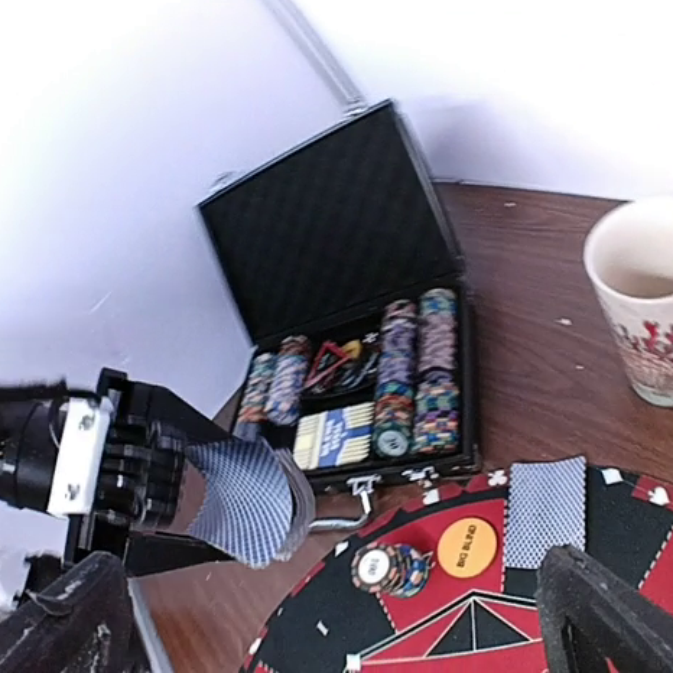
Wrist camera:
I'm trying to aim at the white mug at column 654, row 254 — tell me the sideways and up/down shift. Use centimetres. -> right 22.7 cm, up 1.6 cm
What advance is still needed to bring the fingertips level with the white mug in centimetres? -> 21.9 cm
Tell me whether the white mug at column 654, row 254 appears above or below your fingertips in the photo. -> above
